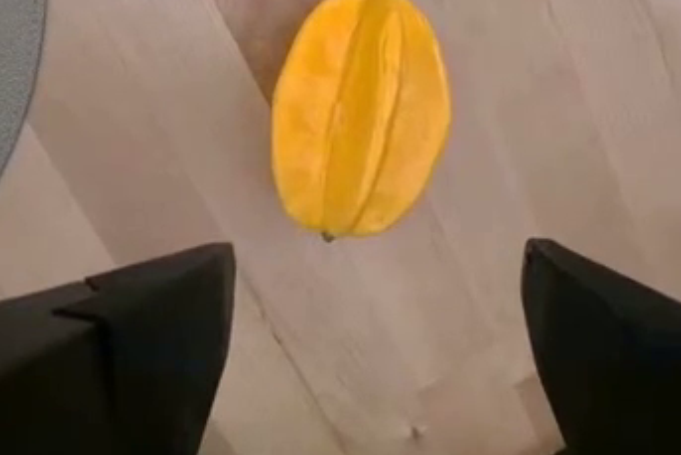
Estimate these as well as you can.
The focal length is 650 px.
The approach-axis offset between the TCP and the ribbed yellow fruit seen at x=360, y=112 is 13.6 cm.
